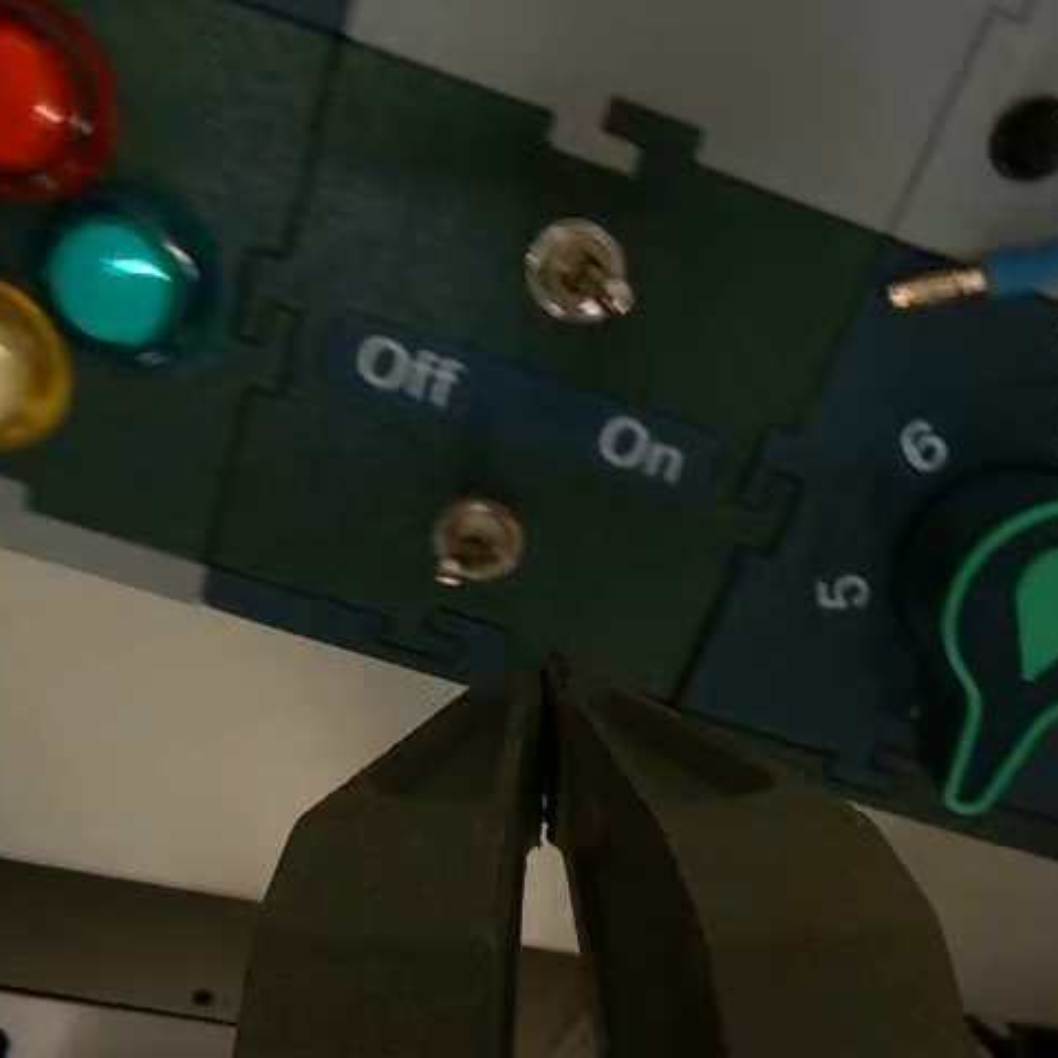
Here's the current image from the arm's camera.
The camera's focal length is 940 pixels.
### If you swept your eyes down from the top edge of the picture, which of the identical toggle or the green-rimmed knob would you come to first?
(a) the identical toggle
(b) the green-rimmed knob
(a) the identical toggle

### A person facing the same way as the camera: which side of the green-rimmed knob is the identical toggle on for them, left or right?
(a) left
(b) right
(a) left

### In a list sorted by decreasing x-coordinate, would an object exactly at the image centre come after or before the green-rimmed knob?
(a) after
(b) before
(a) after

